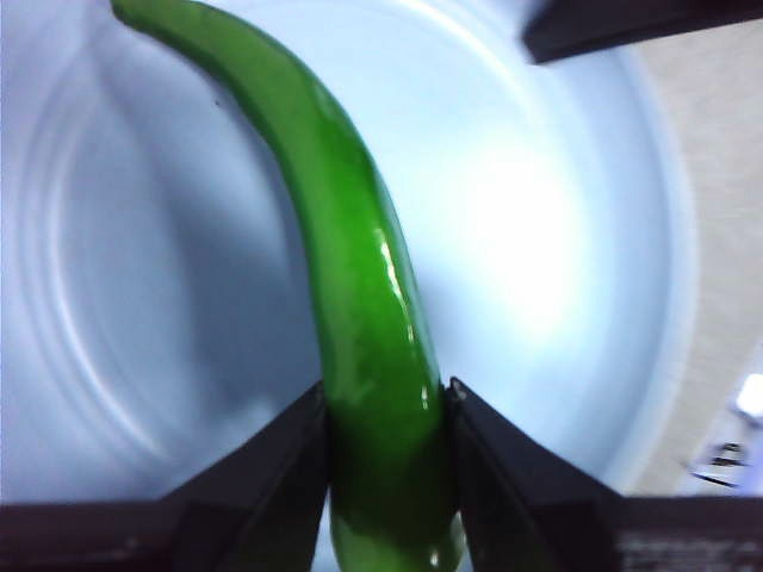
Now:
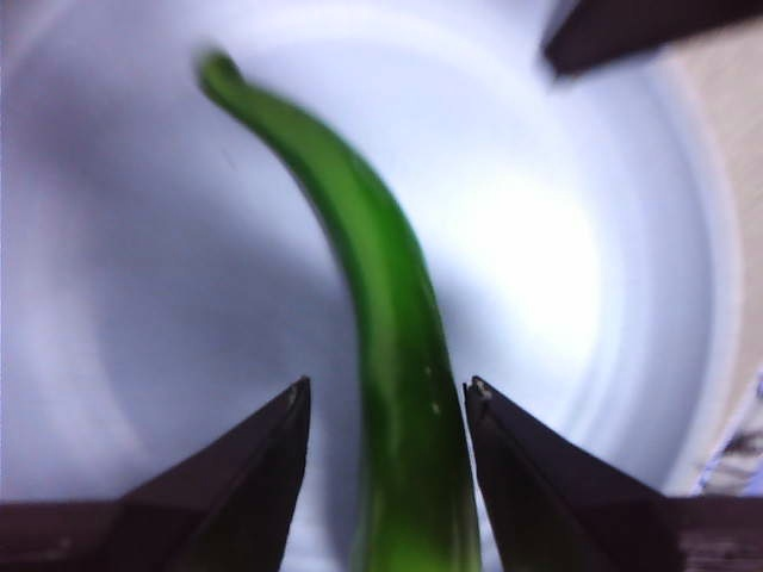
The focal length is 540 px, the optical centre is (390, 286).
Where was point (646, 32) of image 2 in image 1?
moved
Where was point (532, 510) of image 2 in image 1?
on the gripper
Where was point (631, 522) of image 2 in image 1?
on the gripper
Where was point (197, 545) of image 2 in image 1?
on the gripper
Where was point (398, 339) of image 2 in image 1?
moved
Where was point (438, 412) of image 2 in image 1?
moved
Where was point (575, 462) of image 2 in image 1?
on the gripper
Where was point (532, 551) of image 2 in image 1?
on the gripper
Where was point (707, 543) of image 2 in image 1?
on the gripper
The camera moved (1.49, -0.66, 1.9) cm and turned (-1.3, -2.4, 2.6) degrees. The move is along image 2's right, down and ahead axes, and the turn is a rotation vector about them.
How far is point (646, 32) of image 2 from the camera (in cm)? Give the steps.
Match in image 1: it moved, so can't triangulate
Depth by eye ≈ 12.4 cm
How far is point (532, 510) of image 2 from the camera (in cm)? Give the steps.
Match in image 1: it moves with the camera, so can't triangulate
Depth by eye ≈ 9.0 cm
